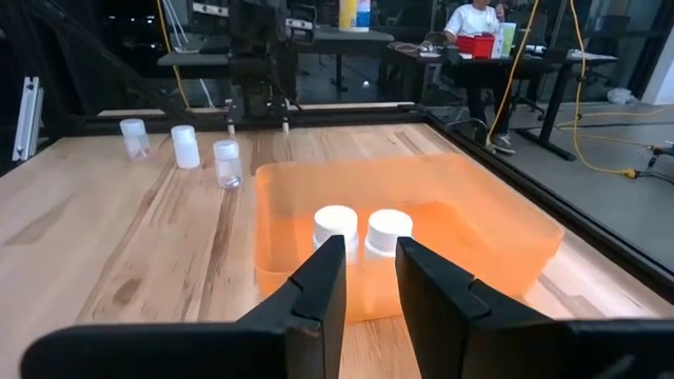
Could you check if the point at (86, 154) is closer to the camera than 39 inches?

yes

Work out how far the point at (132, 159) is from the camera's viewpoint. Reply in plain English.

The point at (132, 159) is at a depth of 21.5 inches.

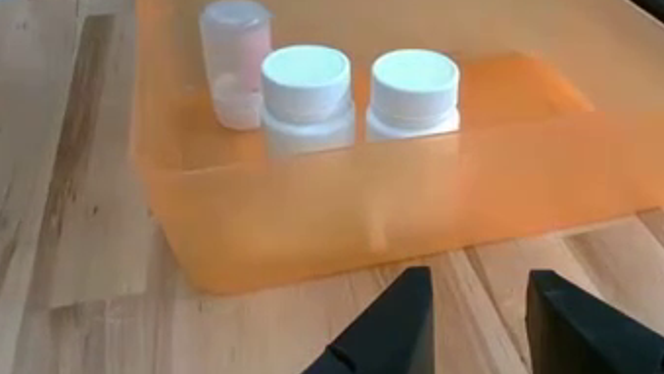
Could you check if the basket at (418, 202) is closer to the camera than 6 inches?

no

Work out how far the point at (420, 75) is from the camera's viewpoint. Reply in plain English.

The point at (420, 75) is at a depth of 9.8 inches.

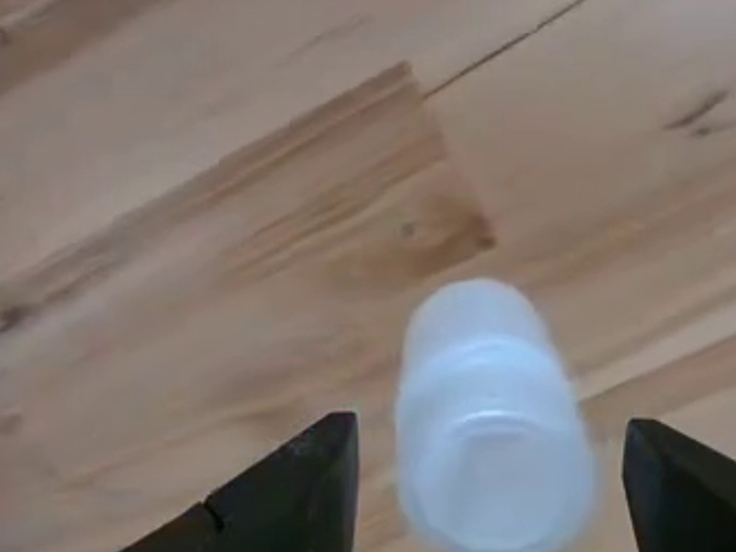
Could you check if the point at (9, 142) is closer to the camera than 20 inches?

yes

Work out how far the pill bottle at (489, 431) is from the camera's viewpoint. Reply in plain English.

The pill bottle at (489, 431) is at a depth of 4.2 inches.

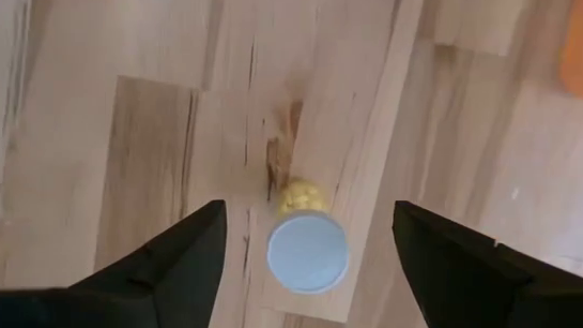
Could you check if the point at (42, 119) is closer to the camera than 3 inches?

no

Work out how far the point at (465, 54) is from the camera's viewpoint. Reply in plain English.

The point at (465, 54) is at a depth of 6.3 inches.

